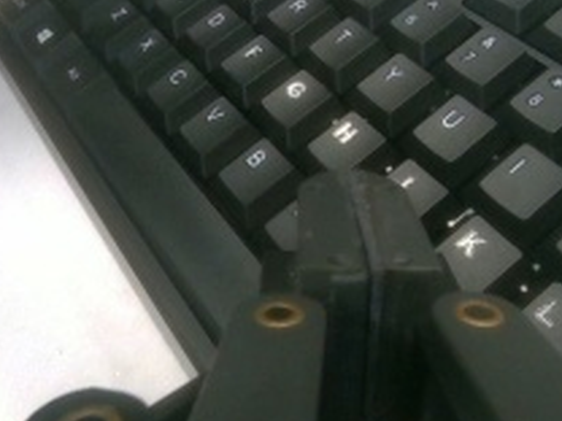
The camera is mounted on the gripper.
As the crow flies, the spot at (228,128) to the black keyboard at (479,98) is 2.3 inches.
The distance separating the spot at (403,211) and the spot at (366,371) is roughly 0.9 inches.
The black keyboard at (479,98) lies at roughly 5.1 inches from the camera.
